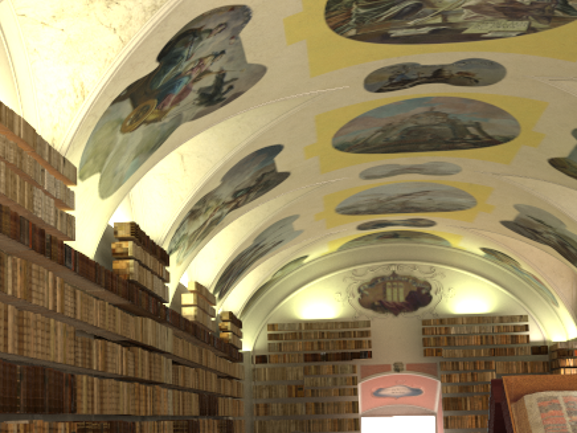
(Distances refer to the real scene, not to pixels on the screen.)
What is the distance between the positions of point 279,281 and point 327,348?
2909mm

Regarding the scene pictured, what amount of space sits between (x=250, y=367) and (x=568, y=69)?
21.9m

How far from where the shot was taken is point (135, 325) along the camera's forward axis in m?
18.0

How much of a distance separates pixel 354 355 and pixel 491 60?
66.0 feet

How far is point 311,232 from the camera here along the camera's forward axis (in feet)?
113

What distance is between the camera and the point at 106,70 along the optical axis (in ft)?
46.5

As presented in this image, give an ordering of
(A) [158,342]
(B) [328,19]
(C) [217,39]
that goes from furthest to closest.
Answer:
1. (A) [158,342]
2. (B) [328,19]
3. (C) [217,39]

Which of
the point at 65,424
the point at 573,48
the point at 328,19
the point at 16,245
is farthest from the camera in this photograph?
the point at 573,48

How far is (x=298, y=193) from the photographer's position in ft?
93.5

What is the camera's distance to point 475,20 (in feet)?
58.2

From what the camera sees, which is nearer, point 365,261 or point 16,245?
point 16,245

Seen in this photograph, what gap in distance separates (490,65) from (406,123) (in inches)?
160

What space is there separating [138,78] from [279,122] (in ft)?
21.1

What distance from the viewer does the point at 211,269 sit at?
29.9m

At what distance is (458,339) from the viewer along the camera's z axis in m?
38.4

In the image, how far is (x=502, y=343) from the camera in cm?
3830

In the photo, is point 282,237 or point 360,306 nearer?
point 282,237

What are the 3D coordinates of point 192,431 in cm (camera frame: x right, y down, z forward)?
(-198, 442, 2411)

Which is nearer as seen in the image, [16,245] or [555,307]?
[16,245]

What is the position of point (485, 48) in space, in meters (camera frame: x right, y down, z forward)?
(3.13, -2.69, 19.04)

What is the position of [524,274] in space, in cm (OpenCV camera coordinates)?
(765, 190, 3877)

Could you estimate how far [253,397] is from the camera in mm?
38401

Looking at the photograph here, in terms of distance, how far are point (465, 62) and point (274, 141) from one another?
13.7 ft
